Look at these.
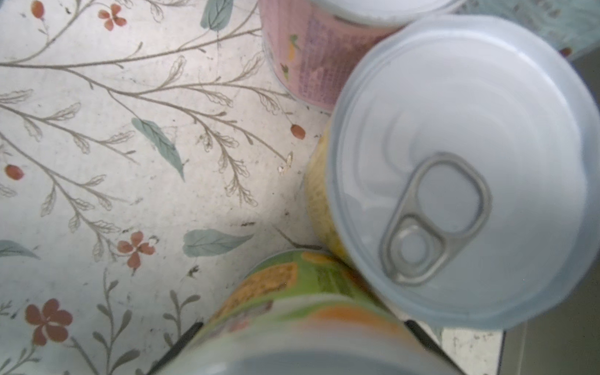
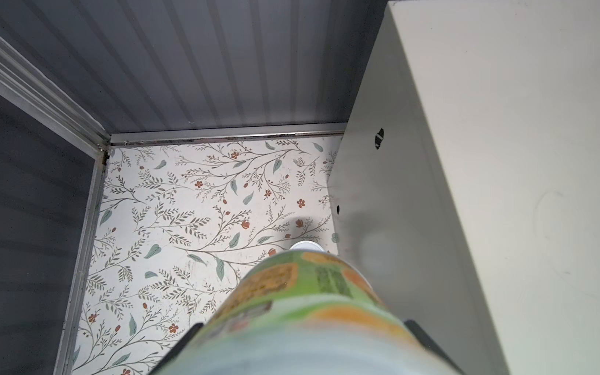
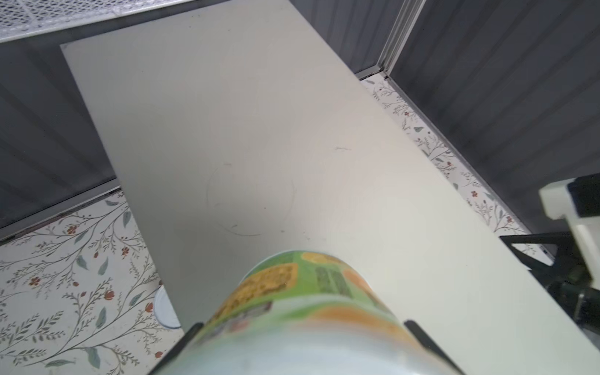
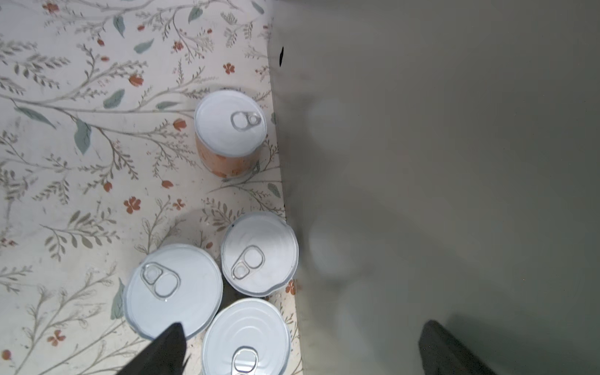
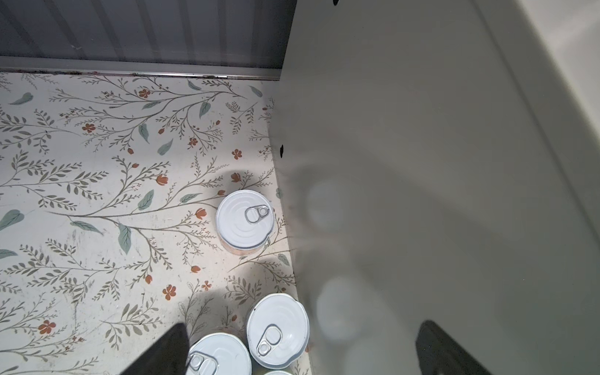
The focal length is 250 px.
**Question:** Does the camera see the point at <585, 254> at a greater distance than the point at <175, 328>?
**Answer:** No.

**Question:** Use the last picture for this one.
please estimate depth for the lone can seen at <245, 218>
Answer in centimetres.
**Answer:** 32.4 cm.

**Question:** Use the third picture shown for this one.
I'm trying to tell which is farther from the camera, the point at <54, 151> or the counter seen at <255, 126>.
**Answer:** The point at <54, 151>.

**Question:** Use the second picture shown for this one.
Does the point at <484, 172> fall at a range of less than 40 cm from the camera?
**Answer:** Yes.

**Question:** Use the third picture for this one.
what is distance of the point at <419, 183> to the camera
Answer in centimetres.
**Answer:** 19.5 cm.

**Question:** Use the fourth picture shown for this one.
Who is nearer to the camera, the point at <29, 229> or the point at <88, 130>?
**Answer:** The point at <29, 229>.

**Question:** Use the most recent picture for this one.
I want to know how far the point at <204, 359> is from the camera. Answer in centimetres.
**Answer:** 26.2 cm.

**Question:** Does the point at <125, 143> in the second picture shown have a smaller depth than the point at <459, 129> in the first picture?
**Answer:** No.

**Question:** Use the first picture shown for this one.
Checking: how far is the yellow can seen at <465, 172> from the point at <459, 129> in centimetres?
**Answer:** 1.1 cm.

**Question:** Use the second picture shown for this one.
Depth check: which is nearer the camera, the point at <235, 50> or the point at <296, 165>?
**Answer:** The point at <235, 50>.

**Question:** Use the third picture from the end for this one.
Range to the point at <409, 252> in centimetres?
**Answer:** 17.1 cm.

